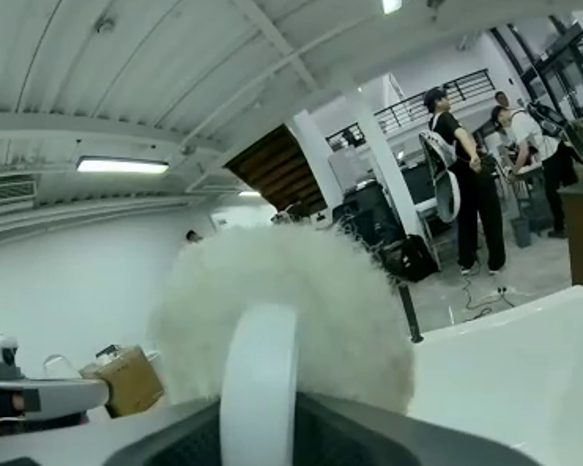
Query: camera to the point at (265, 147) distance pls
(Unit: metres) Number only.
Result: 4.02
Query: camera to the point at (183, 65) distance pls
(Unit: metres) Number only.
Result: 1.89
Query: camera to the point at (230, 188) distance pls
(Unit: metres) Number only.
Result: 4.87
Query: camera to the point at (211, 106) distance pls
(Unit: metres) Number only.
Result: 2.70
